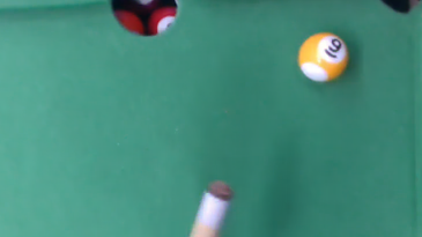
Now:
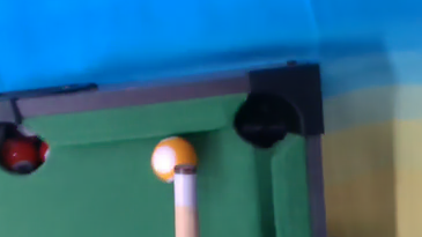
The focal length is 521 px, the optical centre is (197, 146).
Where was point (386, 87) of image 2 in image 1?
out of view
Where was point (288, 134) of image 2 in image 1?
out of view
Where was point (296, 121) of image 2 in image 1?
out of view
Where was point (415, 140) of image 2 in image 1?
out of view
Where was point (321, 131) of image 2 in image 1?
out of view
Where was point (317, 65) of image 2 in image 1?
out of view
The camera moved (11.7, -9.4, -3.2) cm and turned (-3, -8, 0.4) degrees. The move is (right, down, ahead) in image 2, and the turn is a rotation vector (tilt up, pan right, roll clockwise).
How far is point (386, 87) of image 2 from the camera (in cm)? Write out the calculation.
Match in image 1: out of view, so can't triangulate
Depth ≈ 35.3 cm
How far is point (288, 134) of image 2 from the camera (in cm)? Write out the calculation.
Match in image 1: out of view, so can't triangulate
Depth ≈ 30.0 cm
